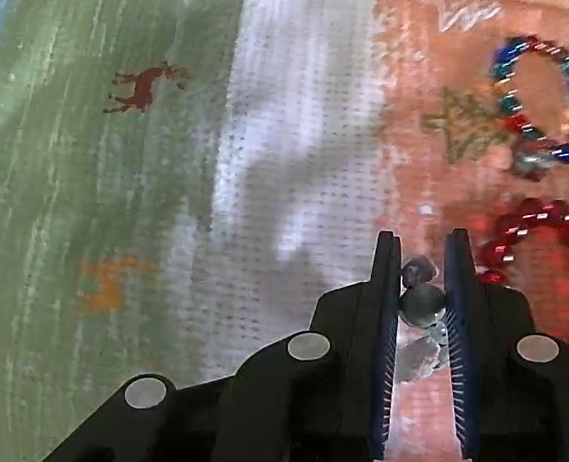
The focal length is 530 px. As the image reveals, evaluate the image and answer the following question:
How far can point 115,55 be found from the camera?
0.702 ft

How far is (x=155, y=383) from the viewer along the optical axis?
0.079m

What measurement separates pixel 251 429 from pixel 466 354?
0.036m

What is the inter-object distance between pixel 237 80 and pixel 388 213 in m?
0.082

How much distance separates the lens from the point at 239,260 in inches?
7.71

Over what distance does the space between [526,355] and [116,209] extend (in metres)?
0.162

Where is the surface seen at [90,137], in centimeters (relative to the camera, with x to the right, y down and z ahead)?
(-8.2, -3.4, 20.5)

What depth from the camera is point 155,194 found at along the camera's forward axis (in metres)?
0.200

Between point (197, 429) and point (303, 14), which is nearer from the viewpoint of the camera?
point (197, 429)

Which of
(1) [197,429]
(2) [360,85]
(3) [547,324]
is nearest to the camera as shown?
(1) [197,429]

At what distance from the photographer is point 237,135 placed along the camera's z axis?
0.679 ft

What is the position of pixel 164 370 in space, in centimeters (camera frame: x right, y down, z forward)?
(-4.5, 5.1, 18.4)

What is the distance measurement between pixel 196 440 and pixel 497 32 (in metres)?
0.231

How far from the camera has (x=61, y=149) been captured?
0.203 metres

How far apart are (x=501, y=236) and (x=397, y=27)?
0.107 metres

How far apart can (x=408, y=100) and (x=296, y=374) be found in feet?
0.545

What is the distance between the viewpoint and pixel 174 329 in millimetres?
188

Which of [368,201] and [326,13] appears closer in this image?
[368,201]

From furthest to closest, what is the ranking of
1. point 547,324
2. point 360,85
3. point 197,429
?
point 360,85
point 547,324
point 197,429

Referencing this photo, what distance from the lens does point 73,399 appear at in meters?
0.179

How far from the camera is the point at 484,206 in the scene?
206 mm

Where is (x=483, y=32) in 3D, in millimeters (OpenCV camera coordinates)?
(95, -95, 227)

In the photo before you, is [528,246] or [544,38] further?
[544,38]
